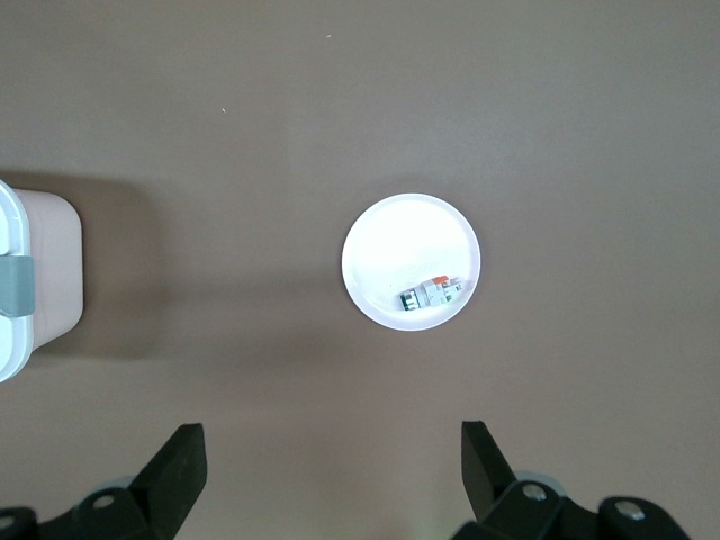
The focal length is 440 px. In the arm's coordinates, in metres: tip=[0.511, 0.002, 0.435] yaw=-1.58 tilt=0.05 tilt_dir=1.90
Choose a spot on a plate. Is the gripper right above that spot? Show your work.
Plate: at (411, 239)
Where the gripper would land: (365, 273)
Offset right in the picture ≈ 0.063 m
Offset up in the picture ≈ 0.047 m
Picture right, in the arm's axes = (cos(yaw), sin(yaw)) = (cos(-1.58), sin(-1.58)) = (-0.009, -1.000)
Picture up, in the arm's axes = (-sin(yaw), cos(yaw)) = (1.000, -0.009)
Move = offset right · picture right + offset up · picture up = 0.063 · (-0.009, -1.000) + 0.047 · (1.000, -0.009) = (0.046, -0.063) m
Target = tip + move = (0.511, 0.002) + (0.046, -0.063) = (0.557, -0.061) m
Length of the move = √(0.046² + (-0.063)²) = 0.078 m
Lined up (within 0.02 m)? 0.078 ≥ 0.02, so no
